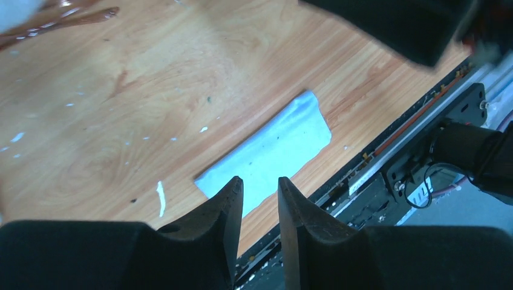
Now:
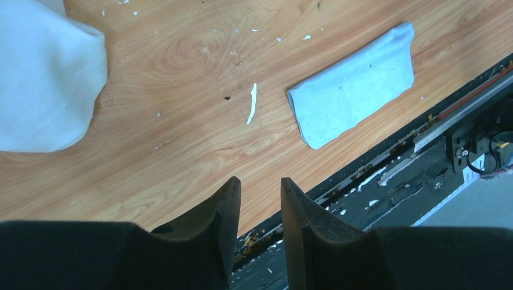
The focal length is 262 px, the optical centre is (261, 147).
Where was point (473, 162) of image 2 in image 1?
[416, 189]
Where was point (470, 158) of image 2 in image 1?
[409, 190]
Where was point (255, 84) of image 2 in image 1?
[159, 182]
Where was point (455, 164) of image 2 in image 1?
[396, 195]
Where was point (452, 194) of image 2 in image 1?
[401, 220]
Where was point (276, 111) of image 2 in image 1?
[188, 199]
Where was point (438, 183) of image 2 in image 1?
[381, 217]
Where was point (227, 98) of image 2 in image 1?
[133, 200]
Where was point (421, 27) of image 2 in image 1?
[329, 88]
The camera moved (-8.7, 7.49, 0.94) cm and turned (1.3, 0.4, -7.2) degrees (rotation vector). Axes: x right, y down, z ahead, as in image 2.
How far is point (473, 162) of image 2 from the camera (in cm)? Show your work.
Match in image 1: (416, 189)
Lens distortion: small
With the camera's turn undone = (416, 189) rotated by (-1.3, -0.4, 7.2) degrees = (407, 214)
Disparity in x = 407 - 473 = -66 px
Pixels from centre = 407 - 261 = 146 px
Depth = (focal length × move right - pixels from centre × move ahead) / disparity = (262 × (-8.7) - 146 × 0.94) / (-66) = (-2279.4 - 137.24) / (-66) = -2416.64 / (-66) = 36.6 cm
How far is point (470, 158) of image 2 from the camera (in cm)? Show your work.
Match in image 1: (409, 190)
Lens distortion: small
With the camera's turn undone = (409, 190) rotated by (-1.3, -0.4, 7.2) degrees = (400, 214)
Disparity in x = 400 - 470 = -70 px
Pixels from centre = 400 - 261 = 139 px
Depth = (focal length × move right - pixels from centre × move ahead) / disparity = (262 × (-8.7) - 139 × 0.94) / (-70) = (-2279.4 - 130.66) / (-70) = -2410.06 / (-70) = 34.4 cm
